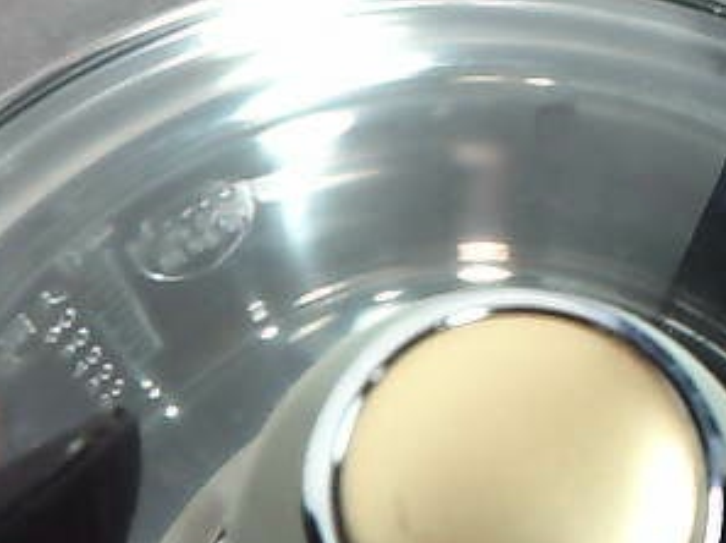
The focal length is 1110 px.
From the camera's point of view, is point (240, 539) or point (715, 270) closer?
point (240, 539)

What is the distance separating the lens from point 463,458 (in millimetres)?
122

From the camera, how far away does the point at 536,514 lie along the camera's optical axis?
118 millimetres

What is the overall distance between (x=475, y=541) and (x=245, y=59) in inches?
4.88

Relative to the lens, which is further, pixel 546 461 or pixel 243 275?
pixel 243 275

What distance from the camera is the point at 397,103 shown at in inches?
8.66

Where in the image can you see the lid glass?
(196,226)

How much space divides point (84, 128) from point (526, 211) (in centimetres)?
8.8

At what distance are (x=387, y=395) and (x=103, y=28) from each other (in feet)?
0.99

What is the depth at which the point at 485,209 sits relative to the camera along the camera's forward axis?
0.23m

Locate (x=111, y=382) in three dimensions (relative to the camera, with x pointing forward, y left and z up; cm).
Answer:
(21.3, 4.5, -2.0)

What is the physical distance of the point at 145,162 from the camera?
0.684 ft

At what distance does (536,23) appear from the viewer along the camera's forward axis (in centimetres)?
22.0

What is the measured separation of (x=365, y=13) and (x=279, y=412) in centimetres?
9.9

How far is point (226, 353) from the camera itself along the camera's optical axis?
0.729 feet

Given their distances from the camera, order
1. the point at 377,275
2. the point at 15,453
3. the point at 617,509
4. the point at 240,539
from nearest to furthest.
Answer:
the point at 617,509 < the point at 240,539 < the point at 15,453 < the point at 377,275

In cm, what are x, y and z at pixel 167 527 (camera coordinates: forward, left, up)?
(24.7, 4.1, -5.4)

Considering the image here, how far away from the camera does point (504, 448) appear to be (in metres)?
0.12
